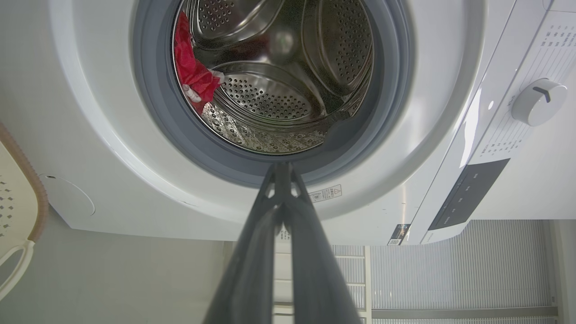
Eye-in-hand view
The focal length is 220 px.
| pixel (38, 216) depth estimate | 11.9 in |
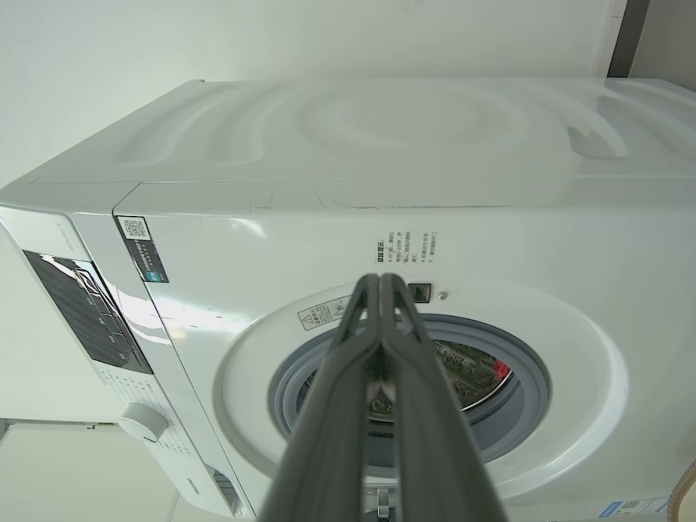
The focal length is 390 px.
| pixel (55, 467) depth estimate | 50.7 in |
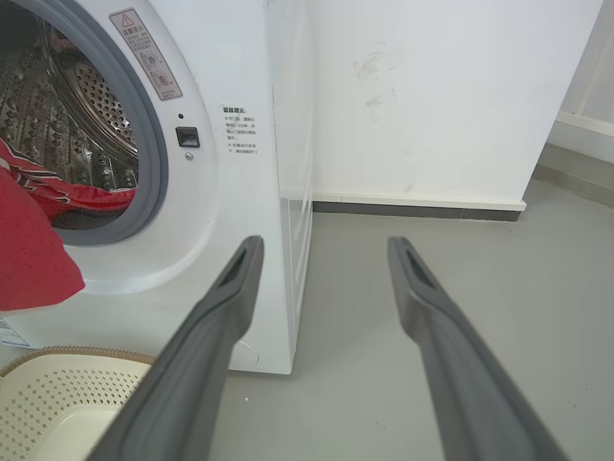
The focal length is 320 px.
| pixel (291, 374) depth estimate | 24.8 in |
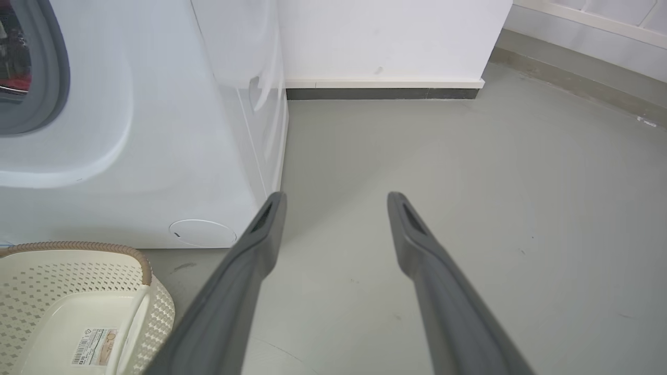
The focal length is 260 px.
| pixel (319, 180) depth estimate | 26.5 in |
